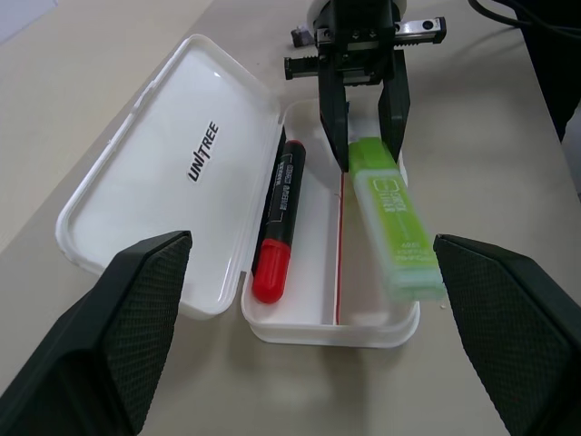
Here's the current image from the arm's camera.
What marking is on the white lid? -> The lid has the word UNITREE printed on it in dark capital letters.
distance pixel (158,163) and the red marker located at (280,222)
[centimetres] -> 7.7 cm
What is the depth value of the spot located at (395,228) in centimetres? -> 16.5 cm
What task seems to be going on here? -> A robot gripper seems to be putting an item into a case or taking it out.
Tell me how far it is between pixel (133,322) and the spot located at (395,228). [centimetres] -> 12.6 cm
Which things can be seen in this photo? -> The photo shows an open white case with a lid, a red and black marker, a green and white item, black gripper parts, a cable and a pale tabletop.
Need the closer of the red marker located at (280,222) and pixel (133,322) to the camera. -> pixel (133,322)
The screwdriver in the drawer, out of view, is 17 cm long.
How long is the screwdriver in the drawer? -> The screwdriver in the drawer is 17 cm long.
